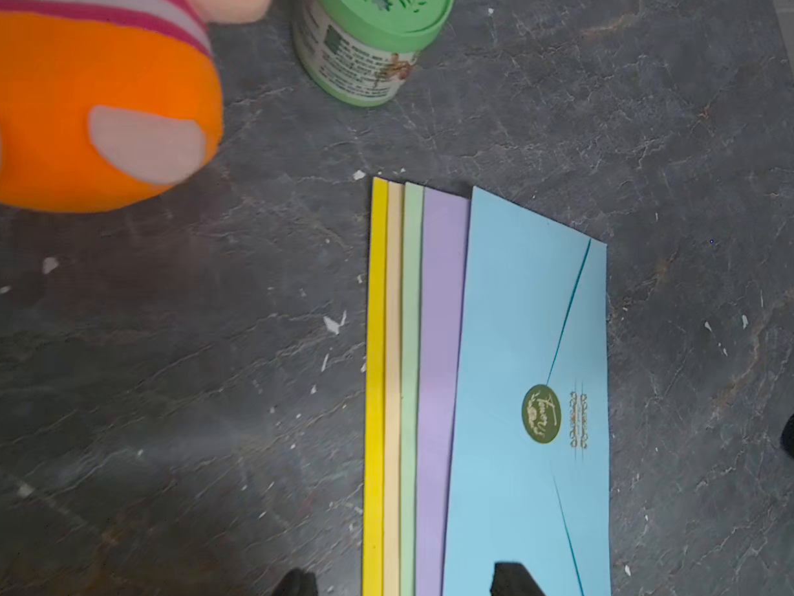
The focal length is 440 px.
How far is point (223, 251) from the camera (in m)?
0.19
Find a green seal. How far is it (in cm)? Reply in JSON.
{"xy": [542, 408], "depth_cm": 24.9}
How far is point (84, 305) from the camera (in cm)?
17.0
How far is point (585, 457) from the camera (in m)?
0.26
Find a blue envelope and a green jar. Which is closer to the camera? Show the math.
Blue envelope: pixel (529, 475), depth ≈ 23.9 cm
Green jar: pixel (364, 22), depth ≈ 18.2 cm
Depths: 18.2 < 23.9
Closer: green jar
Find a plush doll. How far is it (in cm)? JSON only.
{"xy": [50, 85], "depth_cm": 12.1}
